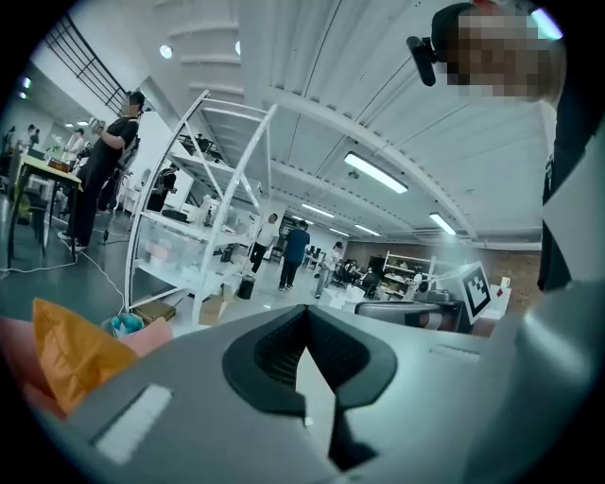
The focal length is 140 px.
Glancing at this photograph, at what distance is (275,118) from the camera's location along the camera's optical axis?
74.14 inches

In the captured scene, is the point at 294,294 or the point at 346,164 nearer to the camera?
the point at 346,164

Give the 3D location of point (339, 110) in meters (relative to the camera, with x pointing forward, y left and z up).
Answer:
(1.462, -0.460, 1.671)

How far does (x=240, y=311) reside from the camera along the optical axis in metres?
1.747

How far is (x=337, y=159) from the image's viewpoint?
252.1 centimetres

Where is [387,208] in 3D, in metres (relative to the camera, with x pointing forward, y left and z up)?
(3.738, -2.379, 0.853)

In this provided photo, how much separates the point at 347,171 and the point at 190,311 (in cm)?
339.3

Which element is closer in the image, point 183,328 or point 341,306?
point 183,328

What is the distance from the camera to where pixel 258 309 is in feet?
6.508

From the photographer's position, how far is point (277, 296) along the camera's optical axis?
270.7cm

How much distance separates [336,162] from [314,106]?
126.7 centimetres

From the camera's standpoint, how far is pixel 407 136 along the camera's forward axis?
142.0 cm

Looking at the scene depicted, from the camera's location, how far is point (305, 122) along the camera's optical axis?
184.0cm

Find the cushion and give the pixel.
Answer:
(71, 354)

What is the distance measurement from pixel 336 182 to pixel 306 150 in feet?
4.034

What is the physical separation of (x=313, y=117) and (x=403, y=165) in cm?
148.8

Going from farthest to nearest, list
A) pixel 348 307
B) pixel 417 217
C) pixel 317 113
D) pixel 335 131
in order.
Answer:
pixel 417 217, pixel 348 307, pixel 335 131, pixel 317 113

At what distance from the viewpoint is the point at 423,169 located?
1847 mm
